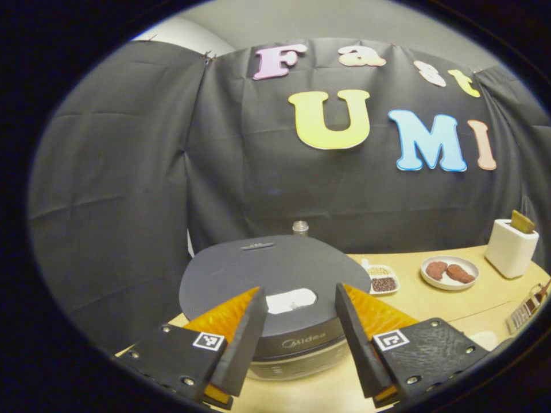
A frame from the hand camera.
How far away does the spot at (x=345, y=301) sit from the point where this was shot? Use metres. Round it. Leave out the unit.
0.11
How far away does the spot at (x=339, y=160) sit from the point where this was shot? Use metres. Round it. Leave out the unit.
0.67
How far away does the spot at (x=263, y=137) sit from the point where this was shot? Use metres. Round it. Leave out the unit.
0.75
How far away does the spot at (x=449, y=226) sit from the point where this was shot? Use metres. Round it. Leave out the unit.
0.53
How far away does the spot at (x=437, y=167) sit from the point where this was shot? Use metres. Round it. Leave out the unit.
0.53
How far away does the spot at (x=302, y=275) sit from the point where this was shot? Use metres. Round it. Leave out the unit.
0.19
